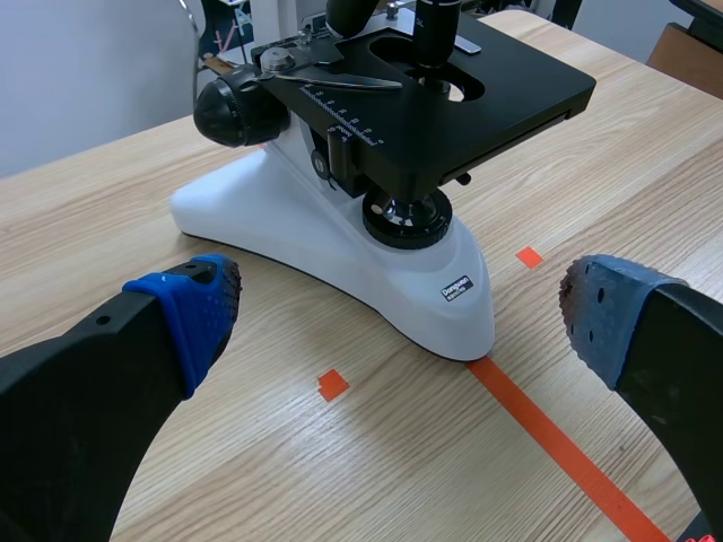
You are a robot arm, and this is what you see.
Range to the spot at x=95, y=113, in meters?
around 1.186 meters

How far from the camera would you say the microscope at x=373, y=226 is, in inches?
around 12.2 inches

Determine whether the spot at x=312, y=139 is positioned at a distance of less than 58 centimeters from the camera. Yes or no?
yes

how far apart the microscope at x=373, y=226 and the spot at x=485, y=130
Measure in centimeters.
around 11.8 centimeters

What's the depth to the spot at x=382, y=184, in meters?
around 0.212 meters

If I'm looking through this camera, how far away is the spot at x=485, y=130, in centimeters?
around 21.0 centimeters

